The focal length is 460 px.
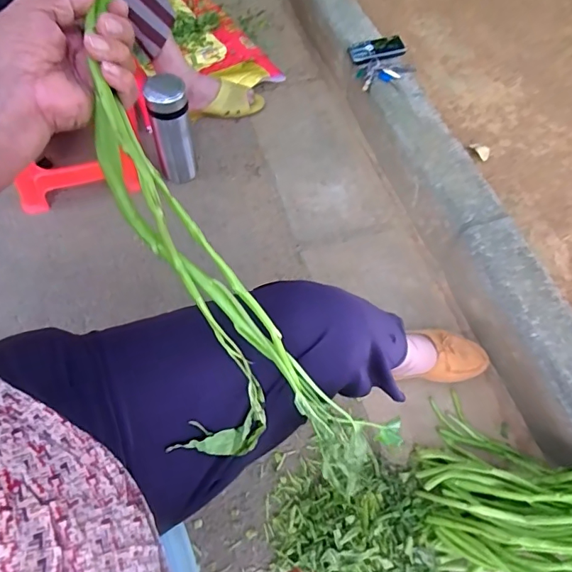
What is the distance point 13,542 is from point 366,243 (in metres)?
0.82

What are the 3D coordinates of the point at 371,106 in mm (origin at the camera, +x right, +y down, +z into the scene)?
(183, -392, 998)

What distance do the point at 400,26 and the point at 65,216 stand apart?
94.9 cm

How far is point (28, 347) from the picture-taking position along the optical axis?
38.7 cm

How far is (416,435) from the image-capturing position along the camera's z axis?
797 mm

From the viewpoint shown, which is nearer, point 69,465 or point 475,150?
point 69,465

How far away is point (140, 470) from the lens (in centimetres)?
38.0

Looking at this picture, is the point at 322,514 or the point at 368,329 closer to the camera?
the point at 368,329

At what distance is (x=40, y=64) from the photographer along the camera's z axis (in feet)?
0.93

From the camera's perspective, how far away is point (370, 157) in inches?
41.75

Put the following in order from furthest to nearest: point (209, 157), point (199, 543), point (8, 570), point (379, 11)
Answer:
1. point (379, 11)
2. point (209, 157)
3. point (199, 543)
4. point (8, 570)

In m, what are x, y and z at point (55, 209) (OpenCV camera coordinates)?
(-0.506, -0.167, 0.961)

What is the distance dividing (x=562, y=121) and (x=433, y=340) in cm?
61.3

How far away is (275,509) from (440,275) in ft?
1.74

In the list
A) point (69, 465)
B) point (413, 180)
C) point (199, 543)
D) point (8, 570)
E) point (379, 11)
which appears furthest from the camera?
point (379, 11)

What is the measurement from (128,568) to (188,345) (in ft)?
0.58

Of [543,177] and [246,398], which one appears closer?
[246,398]

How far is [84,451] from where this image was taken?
331 mm

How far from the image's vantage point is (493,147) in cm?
99.3

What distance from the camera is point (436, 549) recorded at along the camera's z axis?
27.69 inches

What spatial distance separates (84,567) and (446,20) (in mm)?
1340

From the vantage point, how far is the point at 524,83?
108.3 centimetres

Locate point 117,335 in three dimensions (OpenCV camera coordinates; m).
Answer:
(-0.158, 0.045, 0.419)
